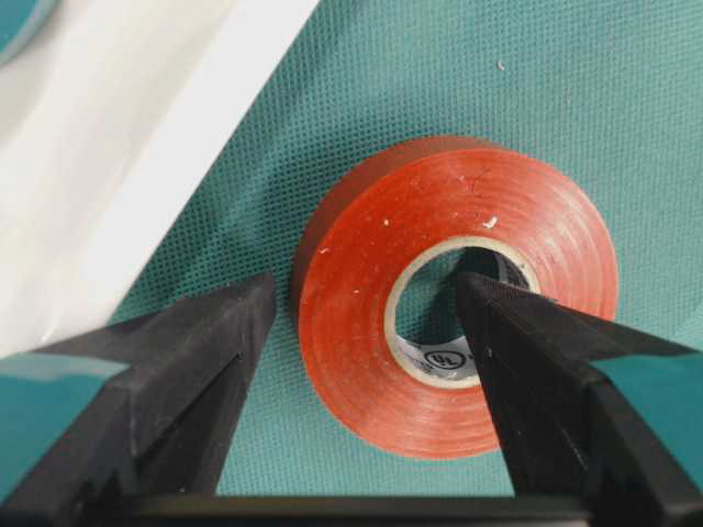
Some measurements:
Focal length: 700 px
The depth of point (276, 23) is eleven centimetres.
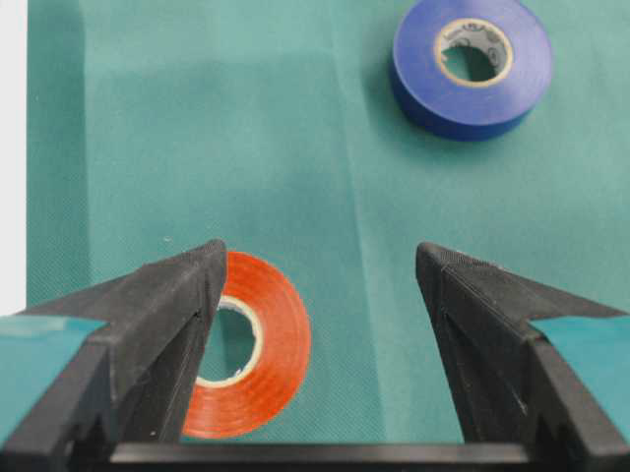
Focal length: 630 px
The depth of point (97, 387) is nine centimetres.
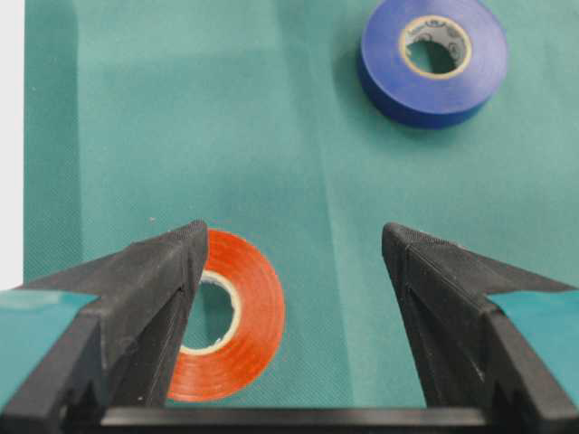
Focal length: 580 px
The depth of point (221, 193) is twenty-nine centimetres.
